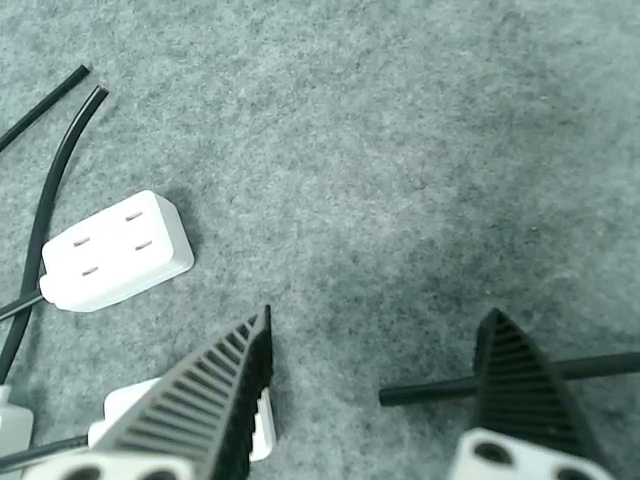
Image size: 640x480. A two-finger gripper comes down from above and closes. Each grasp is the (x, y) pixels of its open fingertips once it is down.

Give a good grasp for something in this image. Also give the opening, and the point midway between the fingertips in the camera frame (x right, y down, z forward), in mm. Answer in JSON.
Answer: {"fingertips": [[104, 207], [141, 323]], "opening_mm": 52, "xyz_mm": [-76, 8, 176]}

